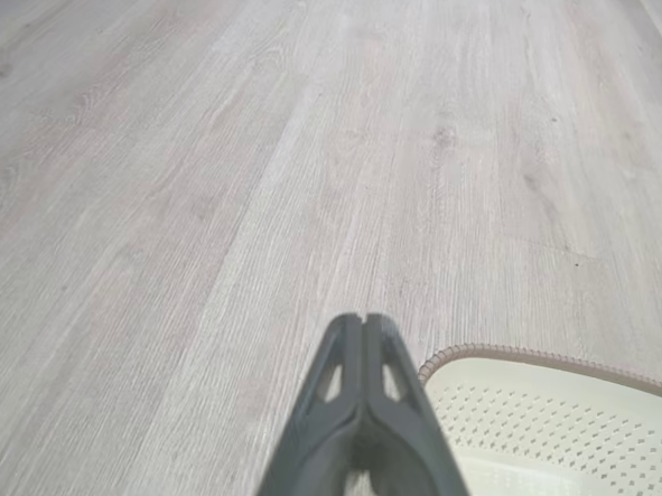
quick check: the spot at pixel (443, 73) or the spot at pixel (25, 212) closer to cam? the spot at pixel (25, 212)
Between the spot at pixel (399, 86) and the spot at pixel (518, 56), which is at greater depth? the spot at pixel (518, 56)
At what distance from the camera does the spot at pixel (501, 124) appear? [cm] 105.4 cm
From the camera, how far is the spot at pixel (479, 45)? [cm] 130.2 cm
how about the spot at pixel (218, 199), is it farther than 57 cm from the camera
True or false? true
